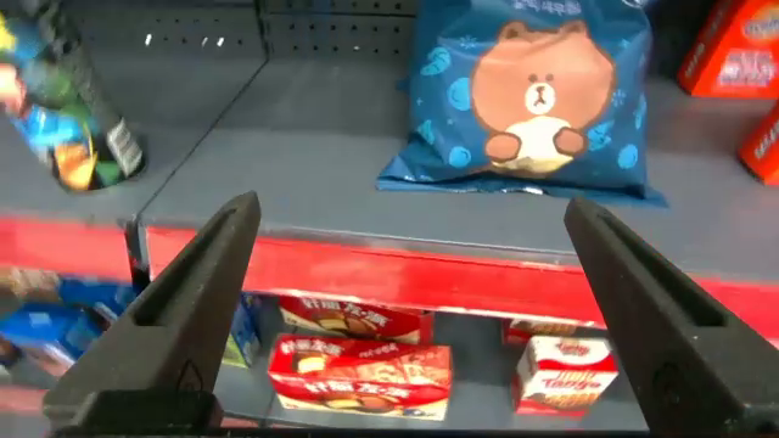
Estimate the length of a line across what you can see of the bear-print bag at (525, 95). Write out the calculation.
Actual size ≈ 15.5 cm
Edges: (409, 89), (646, 103)
Apparent size = sqrt((646 - 409)^2 + (103 - 89)^2) = 237 px
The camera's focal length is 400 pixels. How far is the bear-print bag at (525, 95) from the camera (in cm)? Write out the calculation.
Depth = focal length * actual size / apparent size = 400 * 15.5 / 237 = 26.2 cm
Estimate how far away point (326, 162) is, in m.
0.329
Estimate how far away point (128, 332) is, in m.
0.073
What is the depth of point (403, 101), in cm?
39.8
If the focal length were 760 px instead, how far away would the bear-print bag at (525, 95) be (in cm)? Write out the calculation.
Depth = focal length * actual size / apparent size = 760 * 15.5 / 237 = 49.7 cm
